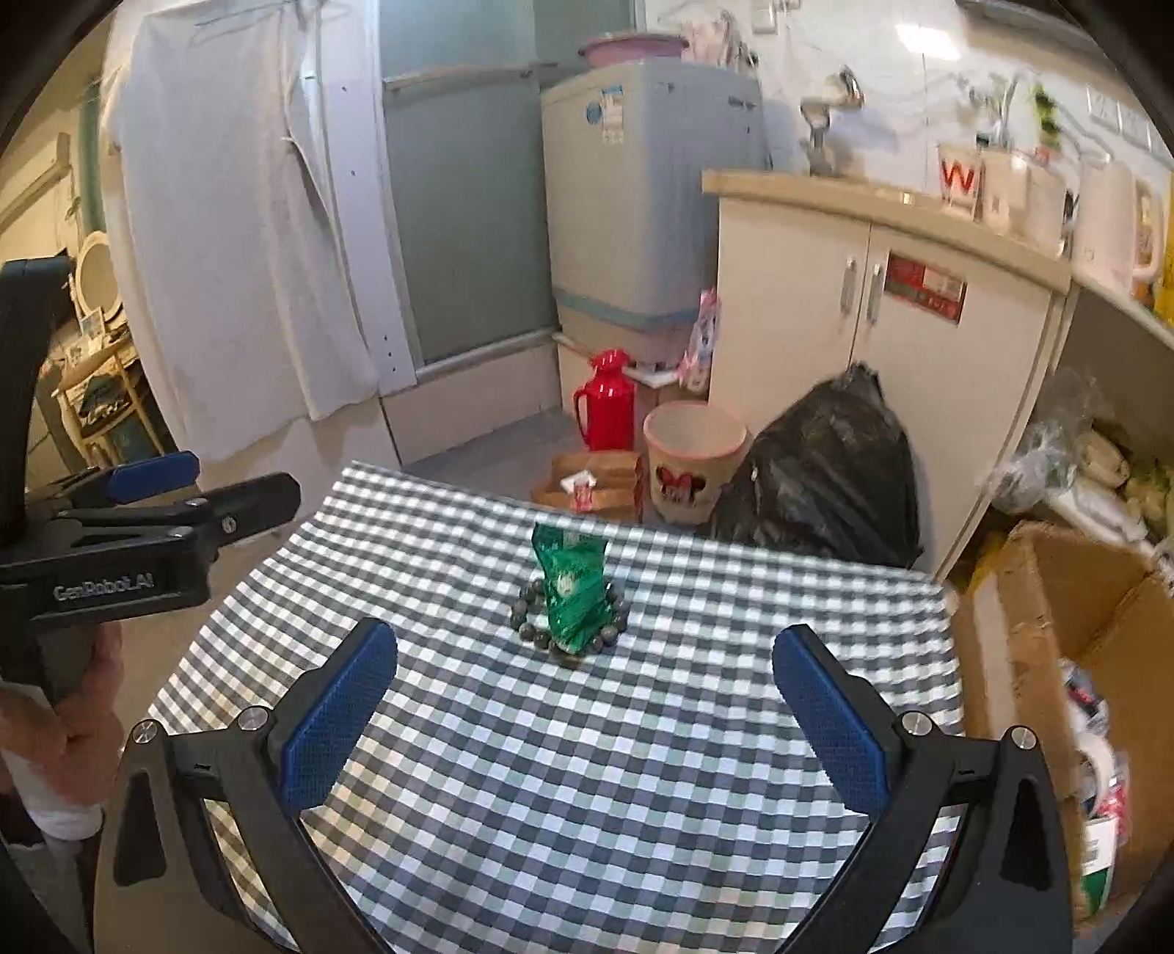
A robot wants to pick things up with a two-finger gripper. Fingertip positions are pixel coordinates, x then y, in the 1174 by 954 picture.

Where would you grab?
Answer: [[530, 602], [622, 584]]

